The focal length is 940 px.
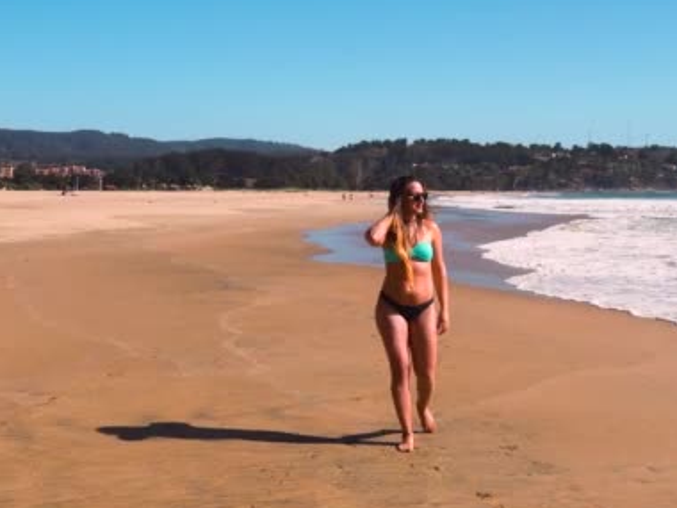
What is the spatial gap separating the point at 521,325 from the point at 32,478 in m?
6.48

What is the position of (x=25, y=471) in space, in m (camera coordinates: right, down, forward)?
(-1.59, 1.11, 4.94)

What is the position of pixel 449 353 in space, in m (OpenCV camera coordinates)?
(1.00, 0.90, 8.41)

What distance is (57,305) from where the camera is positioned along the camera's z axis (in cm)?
1131

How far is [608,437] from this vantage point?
18.4 feet

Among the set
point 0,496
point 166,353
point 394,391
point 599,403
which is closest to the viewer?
point 0,496

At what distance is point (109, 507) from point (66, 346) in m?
4.53

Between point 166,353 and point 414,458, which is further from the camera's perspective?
point 166,353

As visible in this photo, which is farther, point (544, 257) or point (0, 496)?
point (544, 257)

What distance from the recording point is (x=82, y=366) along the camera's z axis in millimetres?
7805

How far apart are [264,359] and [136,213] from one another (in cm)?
3397

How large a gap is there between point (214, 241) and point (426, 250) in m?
19.3

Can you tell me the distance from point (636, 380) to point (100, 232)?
71.4 ft

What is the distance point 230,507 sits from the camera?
4.34 m

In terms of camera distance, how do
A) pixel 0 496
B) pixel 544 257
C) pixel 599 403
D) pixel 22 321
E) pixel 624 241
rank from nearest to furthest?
pixel 0 496
pixel 599 403
pixel 22 321
pixel 544 257
pixel 624 241

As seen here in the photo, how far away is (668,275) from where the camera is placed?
15326 mm

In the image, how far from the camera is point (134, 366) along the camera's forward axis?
7808mm

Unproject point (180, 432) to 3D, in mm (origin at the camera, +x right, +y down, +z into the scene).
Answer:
(-957, 1086, 5818)

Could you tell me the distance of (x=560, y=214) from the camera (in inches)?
1951

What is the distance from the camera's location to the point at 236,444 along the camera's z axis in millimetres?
5514

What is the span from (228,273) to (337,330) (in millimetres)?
6109

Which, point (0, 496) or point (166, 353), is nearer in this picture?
point (0, 496)

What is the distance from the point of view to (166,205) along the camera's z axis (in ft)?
166
